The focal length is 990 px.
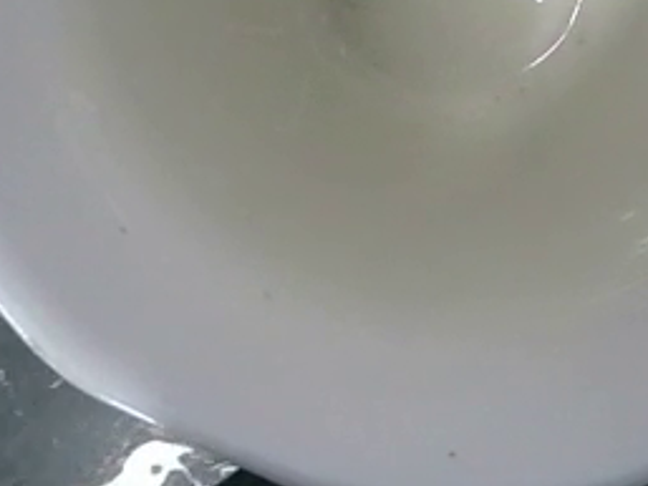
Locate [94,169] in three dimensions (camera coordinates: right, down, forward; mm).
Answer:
(-18, -6, 81)

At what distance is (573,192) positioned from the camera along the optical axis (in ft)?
0.323

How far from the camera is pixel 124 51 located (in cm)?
8.8

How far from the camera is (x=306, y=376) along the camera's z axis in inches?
3.19

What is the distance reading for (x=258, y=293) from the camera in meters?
0.084

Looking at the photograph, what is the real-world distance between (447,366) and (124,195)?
3.0 centimetres

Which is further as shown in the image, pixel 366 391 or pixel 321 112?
pixel 321 112

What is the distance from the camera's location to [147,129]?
8.7 cm

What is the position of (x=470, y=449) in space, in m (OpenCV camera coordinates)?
(0.012, 0.016, 0.078)

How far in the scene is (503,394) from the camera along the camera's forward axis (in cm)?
8.0

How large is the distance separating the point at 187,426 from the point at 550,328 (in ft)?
0.101

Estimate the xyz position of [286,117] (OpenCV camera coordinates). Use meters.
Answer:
(-0.004, -0.013, 0.106)

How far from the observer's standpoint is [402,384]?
8.1cm

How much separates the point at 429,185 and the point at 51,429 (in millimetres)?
147

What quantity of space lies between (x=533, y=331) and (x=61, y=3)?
4.7 cm

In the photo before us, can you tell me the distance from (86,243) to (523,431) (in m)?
0.037

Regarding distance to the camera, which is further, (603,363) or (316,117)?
(316,117)

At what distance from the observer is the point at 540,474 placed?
0.076m

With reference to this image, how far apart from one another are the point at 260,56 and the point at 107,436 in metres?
0.140

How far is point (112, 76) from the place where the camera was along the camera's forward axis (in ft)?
0.281
